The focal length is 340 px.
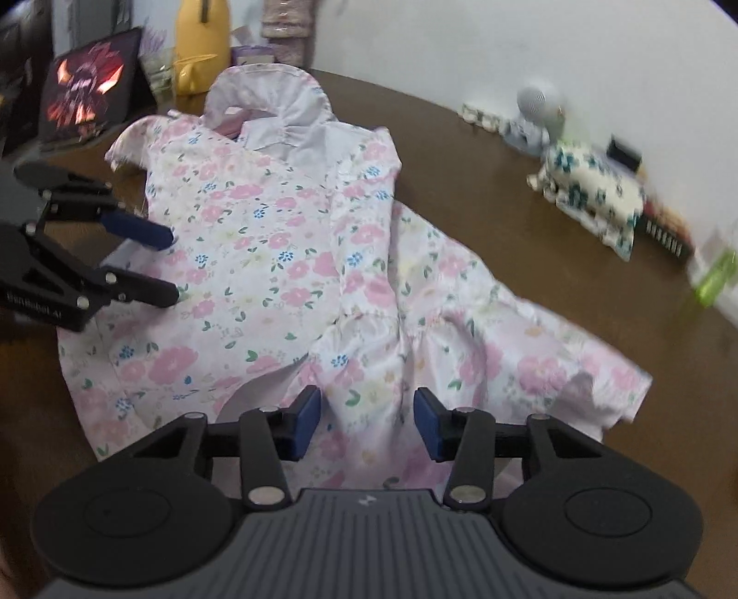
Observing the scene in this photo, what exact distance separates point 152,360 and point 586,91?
66.6 cm

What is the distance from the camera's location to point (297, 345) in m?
0.19

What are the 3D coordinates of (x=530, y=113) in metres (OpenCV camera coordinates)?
(0.257, -0.319, 0.439)

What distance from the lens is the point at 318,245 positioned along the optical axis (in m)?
0.23

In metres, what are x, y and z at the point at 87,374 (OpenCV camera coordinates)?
(-0.170, 0.037, 0.154)

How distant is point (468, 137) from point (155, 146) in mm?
441

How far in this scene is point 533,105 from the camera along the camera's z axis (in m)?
0.42

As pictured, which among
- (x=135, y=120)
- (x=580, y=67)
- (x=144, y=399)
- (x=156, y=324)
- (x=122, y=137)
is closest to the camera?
(x=144, y=399)

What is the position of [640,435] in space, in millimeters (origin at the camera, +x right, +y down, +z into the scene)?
(193, 87, 177)

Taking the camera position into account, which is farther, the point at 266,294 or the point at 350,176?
the point at 350,176

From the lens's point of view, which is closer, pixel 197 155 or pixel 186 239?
pixel 186 239

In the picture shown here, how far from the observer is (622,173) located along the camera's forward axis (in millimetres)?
369

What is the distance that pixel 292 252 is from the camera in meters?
0.23

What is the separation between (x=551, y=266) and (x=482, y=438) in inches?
10.19

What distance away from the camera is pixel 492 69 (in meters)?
0.49

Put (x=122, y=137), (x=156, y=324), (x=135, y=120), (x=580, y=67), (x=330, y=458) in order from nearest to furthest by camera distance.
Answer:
(x=330, y=458), (x=156, y=324), (x=122, y=137), (x=580, y=67), (x=135, y=120)

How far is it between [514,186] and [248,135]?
1.035 feet

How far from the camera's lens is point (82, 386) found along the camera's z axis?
14.8 cm

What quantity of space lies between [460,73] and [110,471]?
733 millimetres

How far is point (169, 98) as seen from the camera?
0.53 m

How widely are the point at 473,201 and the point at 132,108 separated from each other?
601mm

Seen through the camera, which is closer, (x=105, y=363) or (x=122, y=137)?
(x=105, y=363)

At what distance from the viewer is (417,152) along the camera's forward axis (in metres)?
0.40
